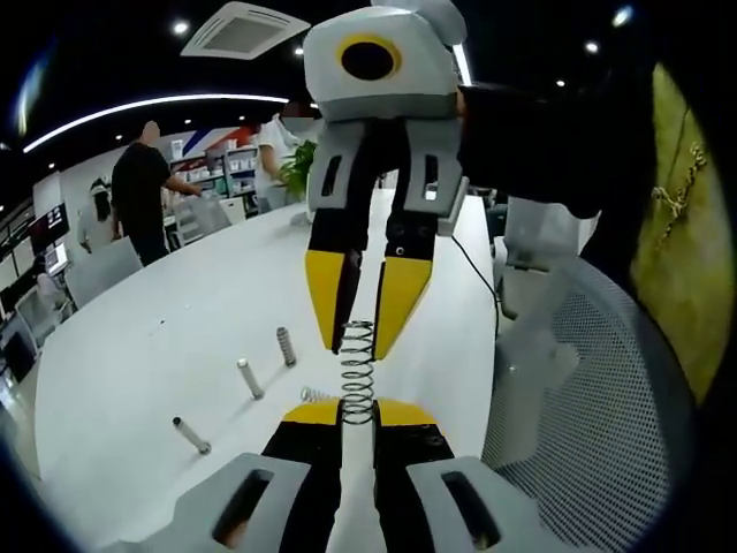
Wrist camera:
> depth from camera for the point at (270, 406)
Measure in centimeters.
24.2 centimeters
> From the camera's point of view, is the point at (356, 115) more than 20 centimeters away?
no
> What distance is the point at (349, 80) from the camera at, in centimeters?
8.5 centimeters
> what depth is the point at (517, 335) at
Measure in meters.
0.275 meters
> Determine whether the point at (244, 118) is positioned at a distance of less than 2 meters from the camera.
no
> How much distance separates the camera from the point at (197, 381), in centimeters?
26.4 centimeters
